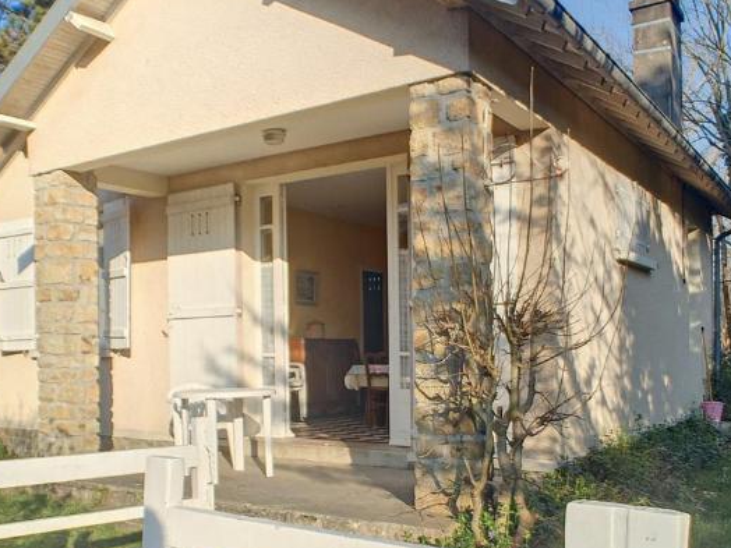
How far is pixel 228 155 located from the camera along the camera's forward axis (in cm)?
714

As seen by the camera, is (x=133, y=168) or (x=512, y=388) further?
(x=133, y=168)

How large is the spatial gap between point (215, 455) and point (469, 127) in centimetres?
241

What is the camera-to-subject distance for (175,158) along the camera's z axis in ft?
23.2

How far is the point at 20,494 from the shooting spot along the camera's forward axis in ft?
19.5

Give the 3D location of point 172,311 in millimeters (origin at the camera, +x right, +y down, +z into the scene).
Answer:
(-1966, 392, 7702)

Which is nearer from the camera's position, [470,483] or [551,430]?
[470,483]

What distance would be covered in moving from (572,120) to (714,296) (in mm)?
7729

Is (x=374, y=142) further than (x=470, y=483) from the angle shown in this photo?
Yes

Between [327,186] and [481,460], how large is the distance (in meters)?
4.40

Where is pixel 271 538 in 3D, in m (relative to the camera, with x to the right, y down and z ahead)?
(-0.20, 0.55, 1.54)

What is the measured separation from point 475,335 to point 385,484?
66.7 inches

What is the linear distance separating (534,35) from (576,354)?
93.7 inches

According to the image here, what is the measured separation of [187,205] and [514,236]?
347cm

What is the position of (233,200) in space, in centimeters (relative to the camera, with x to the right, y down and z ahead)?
(-127, -68, 743)

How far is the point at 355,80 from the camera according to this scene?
5.19 m

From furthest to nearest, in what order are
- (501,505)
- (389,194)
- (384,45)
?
(389,194), (384,45), (501,505)

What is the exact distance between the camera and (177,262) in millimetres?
7743

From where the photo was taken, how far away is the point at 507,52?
5303mm

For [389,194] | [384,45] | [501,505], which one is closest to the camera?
[501,505]

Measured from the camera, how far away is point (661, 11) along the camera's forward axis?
10553 millimetres

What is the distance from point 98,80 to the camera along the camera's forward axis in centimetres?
684

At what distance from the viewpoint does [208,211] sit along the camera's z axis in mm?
7553
